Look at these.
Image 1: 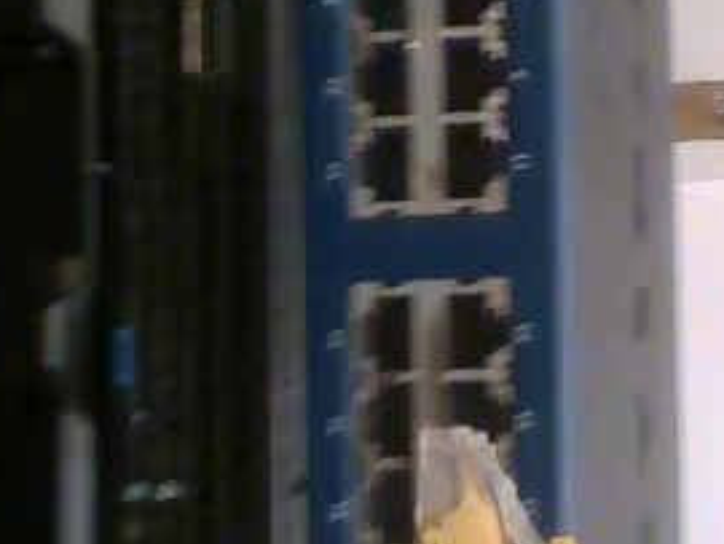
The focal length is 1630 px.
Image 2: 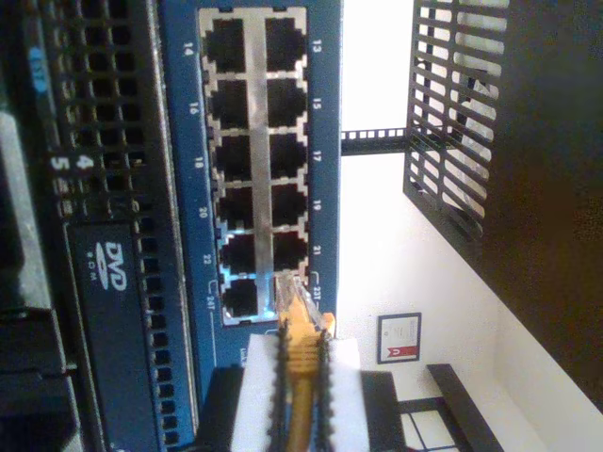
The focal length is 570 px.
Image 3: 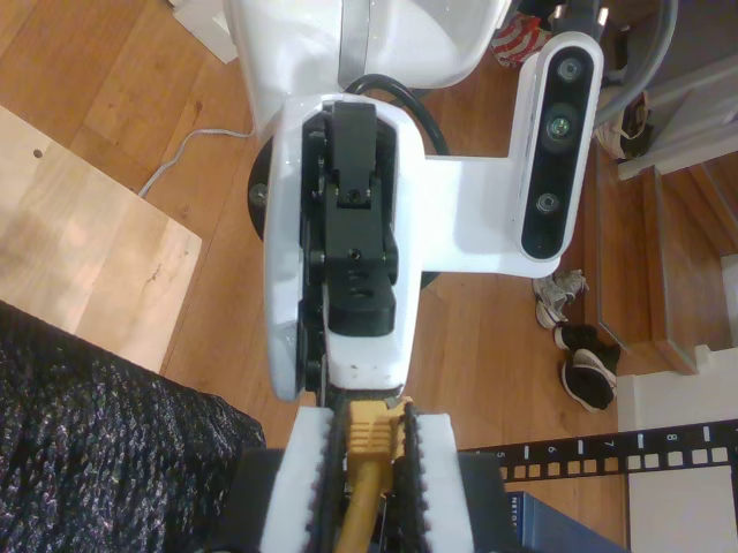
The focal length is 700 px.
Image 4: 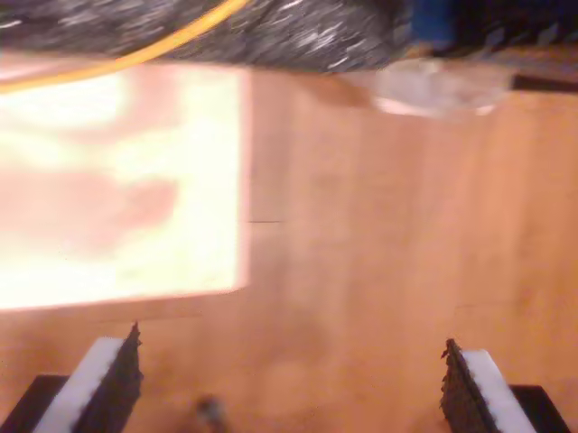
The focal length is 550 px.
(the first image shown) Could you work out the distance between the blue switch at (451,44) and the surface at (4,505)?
The distance is about 10cm.
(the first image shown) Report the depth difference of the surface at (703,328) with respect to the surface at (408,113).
332cm more distance.
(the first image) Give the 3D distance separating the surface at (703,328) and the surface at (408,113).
It's about 341cm.
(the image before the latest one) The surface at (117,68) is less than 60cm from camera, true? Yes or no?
No
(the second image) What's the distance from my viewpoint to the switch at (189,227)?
About 16cm.
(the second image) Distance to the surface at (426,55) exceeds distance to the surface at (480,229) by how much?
Just about 10cm.
